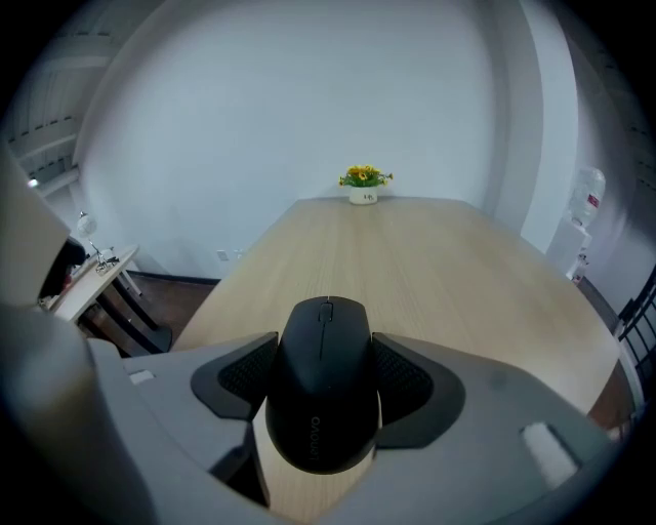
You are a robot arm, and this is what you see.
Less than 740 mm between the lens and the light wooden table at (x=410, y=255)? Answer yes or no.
Yes.
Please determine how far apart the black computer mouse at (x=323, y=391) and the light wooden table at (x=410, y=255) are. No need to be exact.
~322 mm.
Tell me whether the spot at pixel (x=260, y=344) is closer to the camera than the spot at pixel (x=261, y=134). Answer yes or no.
Yes.
